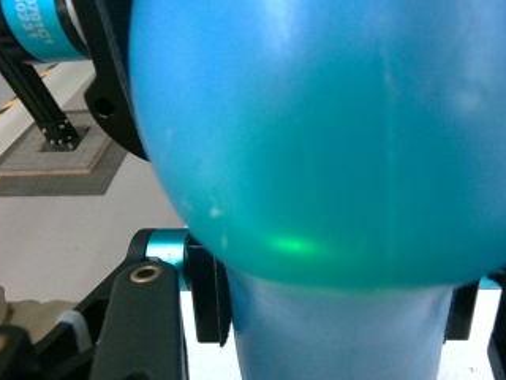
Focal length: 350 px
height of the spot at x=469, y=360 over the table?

About 0.0 centimetres.

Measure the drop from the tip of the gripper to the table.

About 15.0 centimetres.

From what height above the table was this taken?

About 23.4 centimetres.

